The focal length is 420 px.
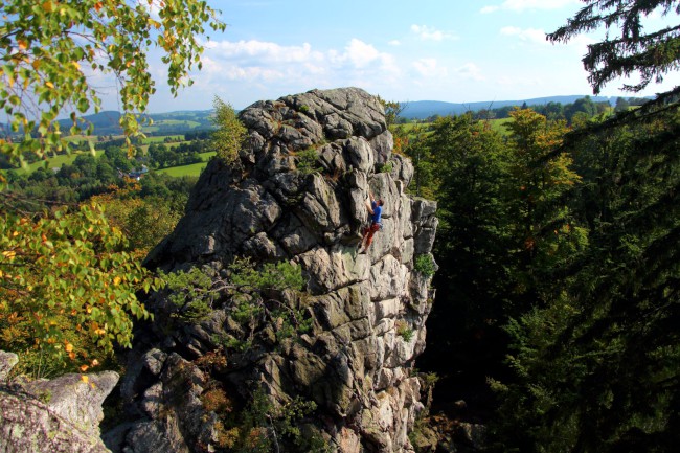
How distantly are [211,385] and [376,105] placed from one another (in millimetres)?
13077

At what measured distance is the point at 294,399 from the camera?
12539 millimetres

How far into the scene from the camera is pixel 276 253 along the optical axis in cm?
1417

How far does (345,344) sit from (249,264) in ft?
13.1

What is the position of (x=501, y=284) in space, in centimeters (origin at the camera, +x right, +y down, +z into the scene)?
(995, 354, 2612)

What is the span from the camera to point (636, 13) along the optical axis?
8961 millimetres

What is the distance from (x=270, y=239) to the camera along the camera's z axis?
47.0 feet

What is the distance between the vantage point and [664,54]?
332 inches

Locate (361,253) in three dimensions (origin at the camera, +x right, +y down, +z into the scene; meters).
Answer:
(0.82, 1.04, 16.23)

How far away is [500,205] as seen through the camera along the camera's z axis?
26.0m

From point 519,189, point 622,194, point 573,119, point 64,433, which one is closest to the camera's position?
point 64,433

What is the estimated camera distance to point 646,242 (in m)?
13.9

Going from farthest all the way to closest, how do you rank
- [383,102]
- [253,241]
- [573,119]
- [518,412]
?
[573,119] > [383,102] > [518,412] > [253,241]

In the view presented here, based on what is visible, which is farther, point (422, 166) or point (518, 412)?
point (422, 166)

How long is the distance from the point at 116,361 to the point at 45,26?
12691mm

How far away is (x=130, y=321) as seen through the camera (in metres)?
5.31

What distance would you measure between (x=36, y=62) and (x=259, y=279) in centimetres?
936

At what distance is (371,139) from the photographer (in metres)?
17.9

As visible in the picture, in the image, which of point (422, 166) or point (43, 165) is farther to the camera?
point (422, 166)

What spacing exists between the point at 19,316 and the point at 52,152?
40.6 feet

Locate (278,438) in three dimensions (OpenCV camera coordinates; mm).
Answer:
(-1713, 5944, 11883)

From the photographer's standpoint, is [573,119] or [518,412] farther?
[573,119]

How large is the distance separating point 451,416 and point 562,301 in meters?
9.17
